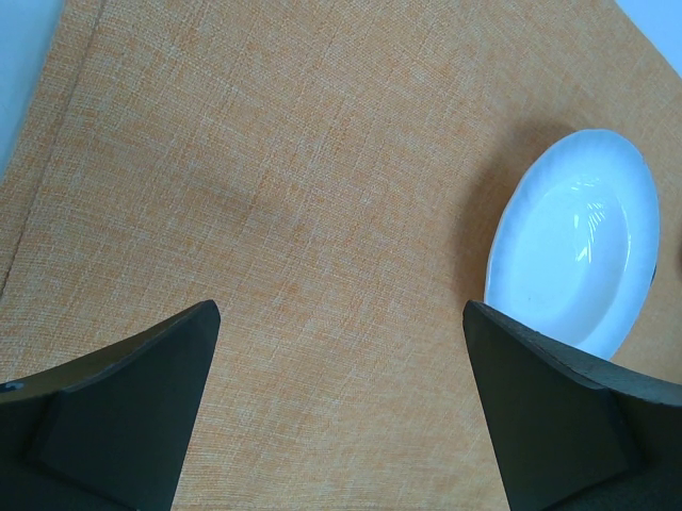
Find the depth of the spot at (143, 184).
The spot at (143, 184) sits about 17.7cm away.
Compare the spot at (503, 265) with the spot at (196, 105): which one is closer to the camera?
Pretty sure it's the spot at (196, 105).
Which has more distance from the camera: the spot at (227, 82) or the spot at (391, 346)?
My answer is the spot at (391, 346).
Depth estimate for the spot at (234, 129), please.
The depth is 19.4cm.
